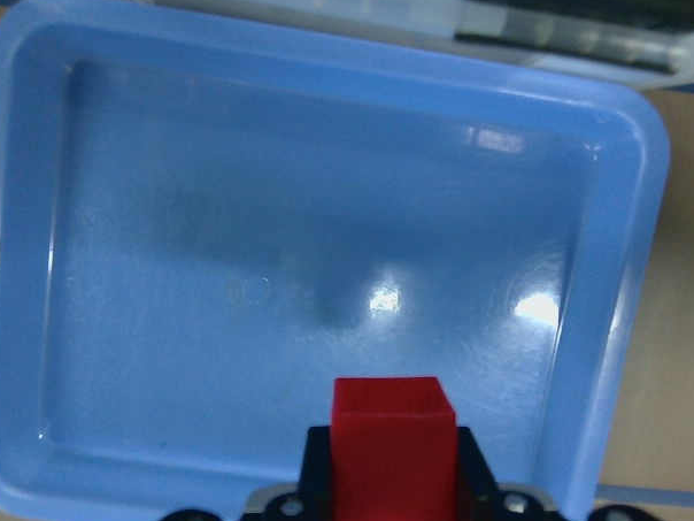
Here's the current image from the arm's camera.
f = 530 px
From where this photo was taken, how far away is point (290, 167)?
26.8 cm

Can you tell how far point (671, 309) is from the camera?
28.5 cm

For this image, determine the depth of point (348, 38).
23.9 cm

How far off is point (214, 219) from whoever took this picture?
27.0 cm

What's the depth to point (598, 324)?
27.3 cm

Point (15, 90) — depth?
24.2 cm

